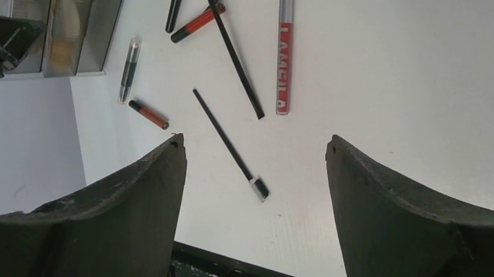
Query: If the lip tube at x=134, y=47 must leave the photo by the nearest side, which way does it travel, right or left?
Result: Left.
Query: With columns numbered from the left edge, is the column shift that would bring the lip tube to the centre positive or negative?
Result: Positive.
